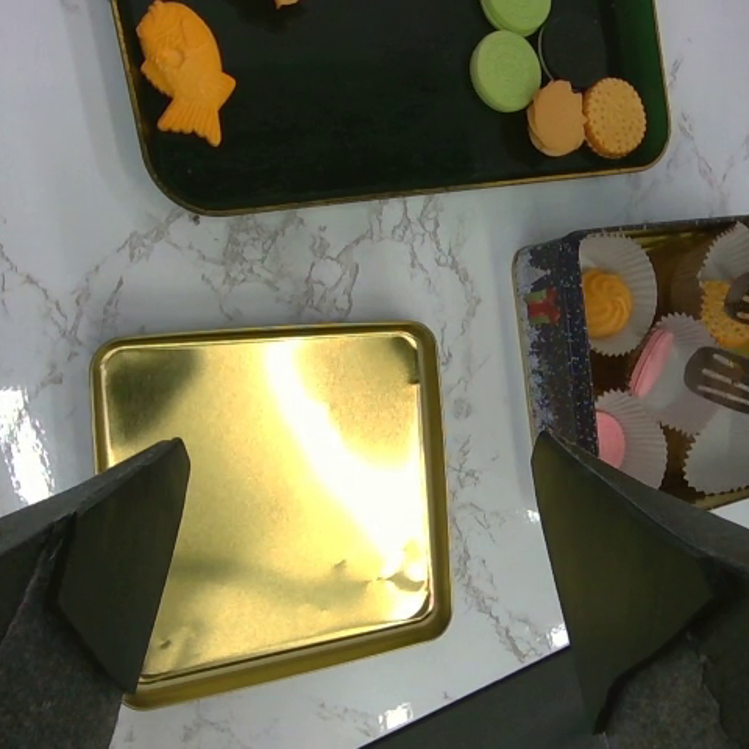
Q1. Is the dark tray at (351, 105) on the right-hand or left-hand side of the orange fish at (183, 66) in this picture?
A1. right

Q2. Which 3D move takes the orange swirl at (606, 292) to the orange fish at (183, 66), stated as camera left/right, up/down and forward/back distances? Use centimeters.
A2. left 22.7, then up 9.1, then back 8.6

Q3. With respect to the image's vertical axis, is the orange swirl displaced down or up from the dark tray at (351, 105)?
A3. down

